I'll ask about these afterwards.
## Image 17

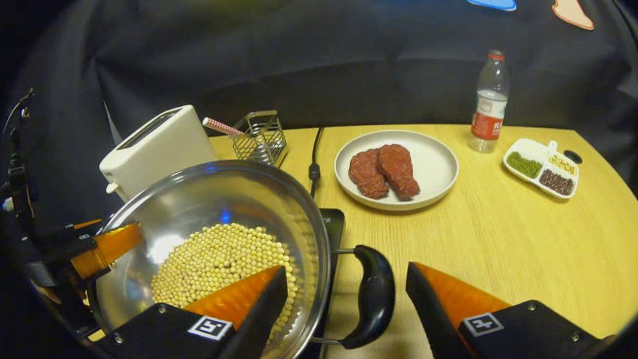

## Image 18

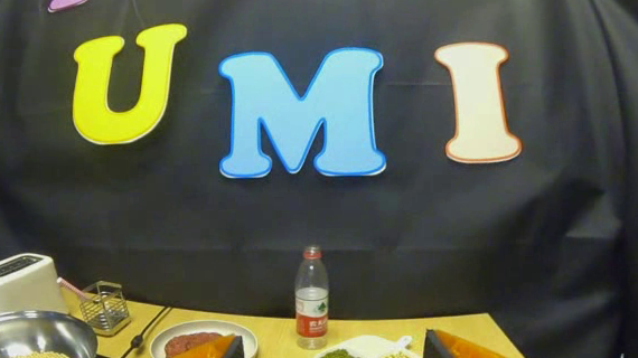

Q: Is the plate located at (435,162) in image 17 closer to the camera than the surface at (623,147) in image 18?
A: Yes.
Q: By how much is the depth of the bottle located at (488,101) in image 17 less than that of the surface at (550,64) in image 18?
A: 327 mm.
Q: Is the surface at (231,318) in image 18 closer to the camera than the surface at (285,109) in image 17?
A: No.
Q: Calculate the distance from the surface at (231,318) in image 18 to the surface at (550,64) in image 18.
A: 973 mm.
